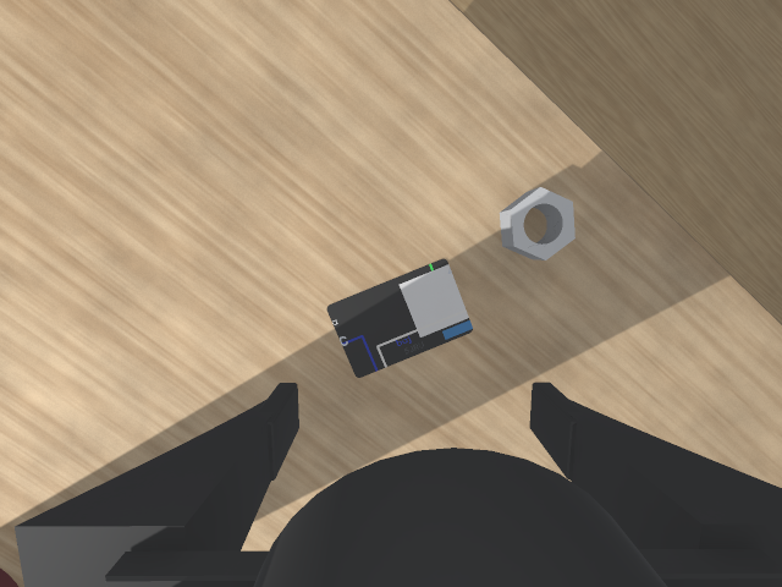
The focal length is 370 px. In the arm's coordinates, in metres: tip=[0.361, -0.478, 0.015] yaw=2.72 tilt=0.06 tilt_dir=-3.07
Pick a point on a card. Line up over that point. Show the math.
Card: pixel (400, 318)
Where the gripper would land: (396, 340)
Gap right in the picture ≈ 0.003 m
Gap up in the picture ≈ 0.016 m
Picture right, in the arm's axes = (cos(yaw), sin(yaw)) = (cos(2.72), sin(2.72)) = (-0.912, 0.409)
Picture up, in the arm's axes = (-sin(yaw), cos(yaw)) = (-0.409, -0.912)
Move = gap right × picture right + gap up × picture up = 0.003 × (-0.912, 0.409) + 0.016 × (-0.409, -0.912) = (-0.009, -0.013) m
New position = tip + move = (0.361, -0.478) + (-0.009, -0.013) = (0.352, -0.491) m
Length of the move = √((-0.009)² + (-0.013)²) = 0.016 m
Lined up before the move (within 0.02 m)? 0.016 < 0.02, so yes
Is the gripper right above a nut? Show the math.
Nut: pixel (555, 220)
Where the gripper would land: (396, 340)
Gap right in the picture ≈ 0.100 m
Gap up in the picture ≈ 0.079 m
Picture right, in the arm's axes = (cos(yaw), sin(yaw)) = (cos(2.72), sin(2.72)) = (-0.912, 0.409)
Picture up, in the arm's axes = (-sin(yaw), cos(yaw)) = (-0.409, -0.912)
Move = gap right × picture right + gap up × picture up = 0.100 × (-0.912, 0.409) + 0.079 × (-0.409, -0.912) = (-0.124, -0.031) m
New position = tip + move = (0.361, -0.478) + (-0.124, -0.031) = (0.237, -0.509) m
Length of the move = √((-0.124)² + (-0.031)²) = 0.128 m
Lined up (within 0.02 m)? 0.128 ≥ 0.02, so no
